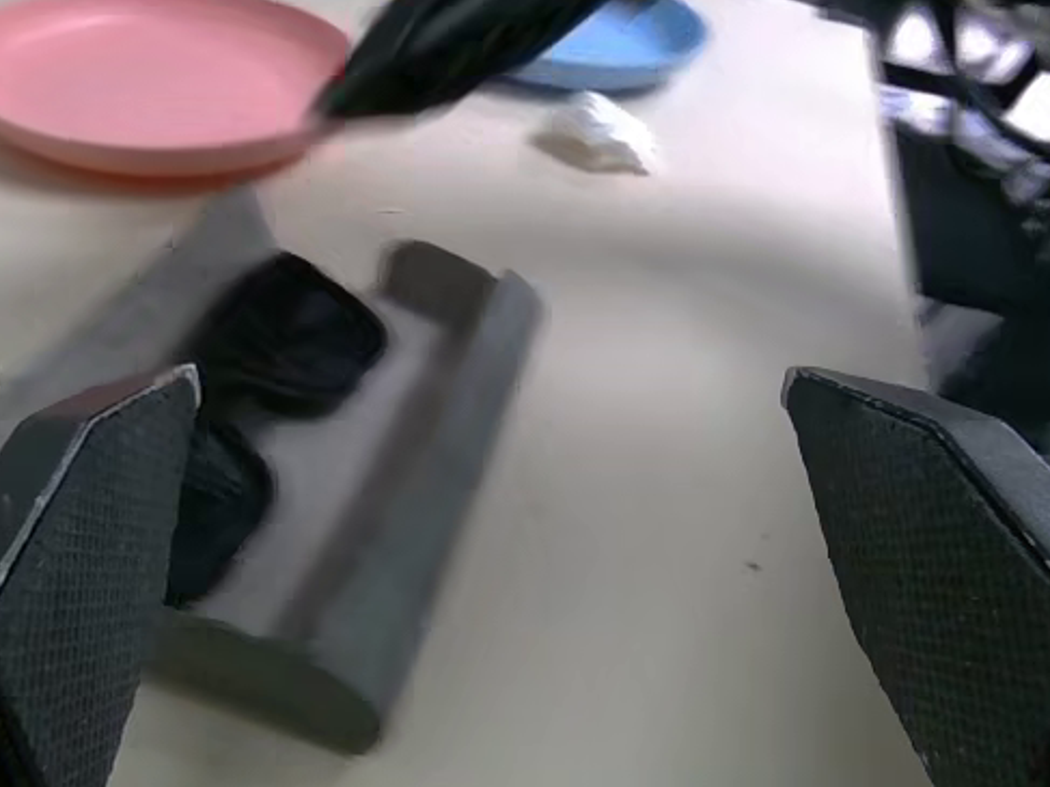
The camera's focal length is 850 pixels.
What would you say the width of the small white scrap near [598, 130] is?
Options: 2 cm | 4 cm
4 cm
What's the z-distance of the small white scrap near [598, 130] from the camera?
Options: 12 cm | 41 cm | 76 cm | 22 cm
41 cm
Actual length of the small white scrap near [598, 130], please.
Options: 4 cm | 6 cm
6 cm
